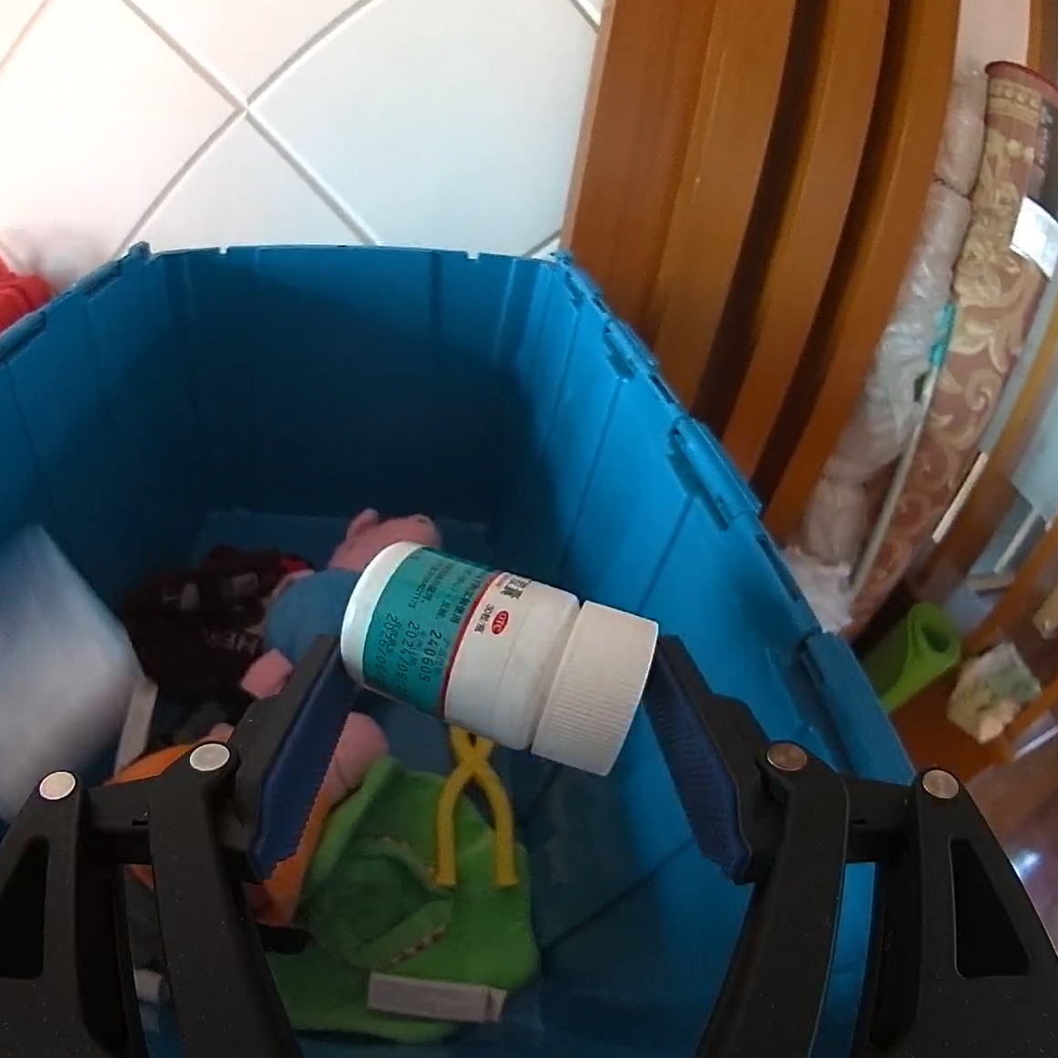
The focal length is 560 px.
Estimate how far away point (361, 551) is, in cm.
45.0
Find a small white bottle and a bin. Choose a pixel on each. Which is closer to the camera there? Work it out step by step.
Small white bottle: pixel (497, 653), depth ≈ 9.7 cm
Bin: pixel (194, 399), depth ≈ 49.6 cm
Depths: 9.7 < 49.6
Closer: small white bottle
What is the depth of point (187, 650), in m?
0.391
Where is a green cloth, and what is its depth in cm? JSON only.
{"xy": [371, 908], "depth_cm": 26.9}
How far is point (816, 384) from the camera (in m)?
0.721
